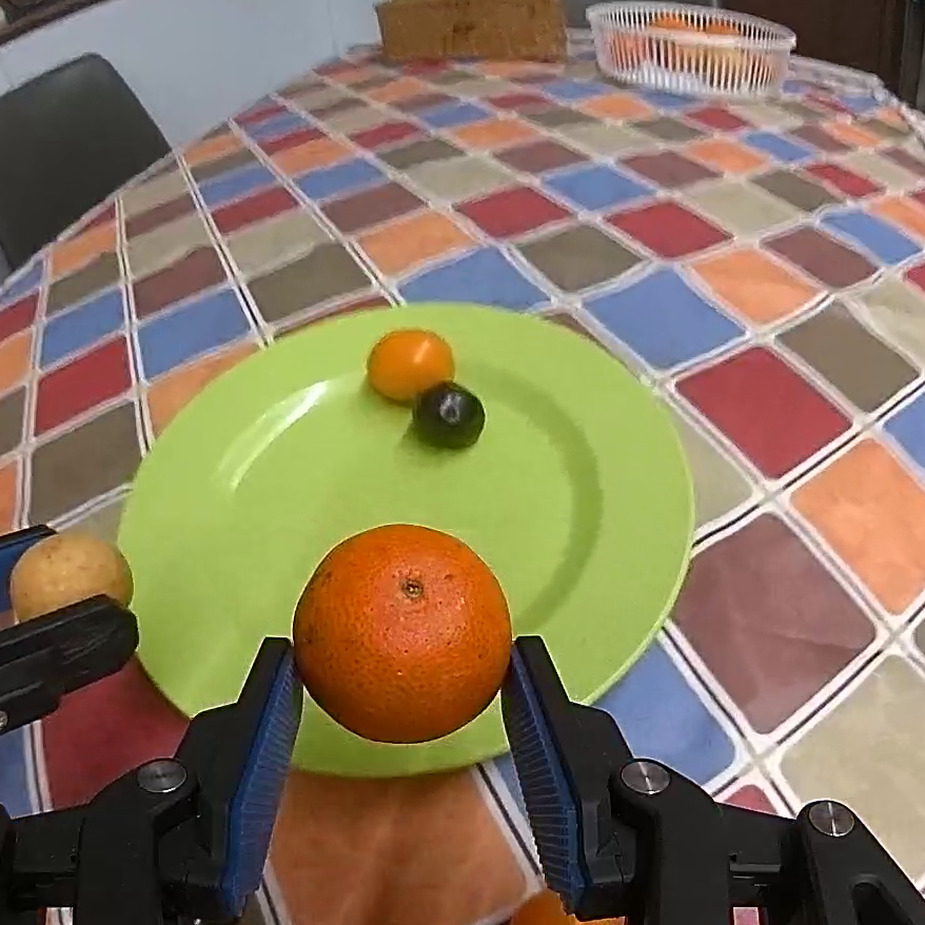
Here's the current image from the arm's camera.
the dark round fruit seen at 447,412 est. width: 3 centimetres
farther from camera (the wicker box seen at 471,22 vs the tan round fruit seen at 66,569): the wicker box
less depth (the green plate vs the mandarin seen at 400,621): the mandarin
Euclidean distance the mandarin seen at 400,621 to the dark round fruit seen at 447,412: 16 centimetres
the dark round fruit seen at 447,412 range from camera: 25 centimetres
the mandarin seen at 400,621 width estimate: 4 centimetres
